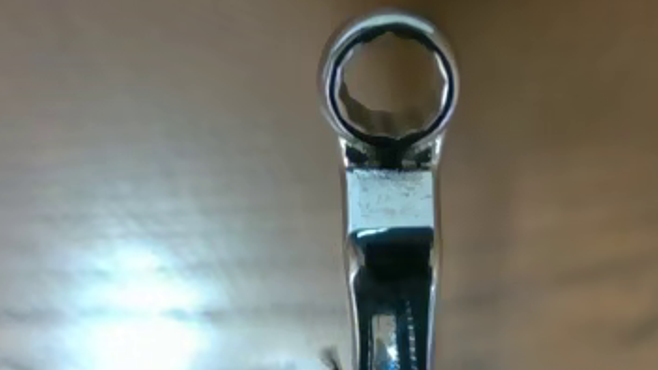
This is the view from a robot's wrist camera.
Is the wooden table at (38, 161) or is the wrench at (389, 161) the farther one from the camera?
the wooden table
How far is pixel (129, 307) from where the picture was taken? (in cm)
17.2cm
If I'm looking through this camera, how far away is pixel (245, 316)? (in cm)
17.2cm
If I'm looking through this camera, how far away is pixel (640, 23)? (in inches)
5.9in
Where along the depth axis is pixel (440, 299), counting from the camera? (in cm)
17.0cm
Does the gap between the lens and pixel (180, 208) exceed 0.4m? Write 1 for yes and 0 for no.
0
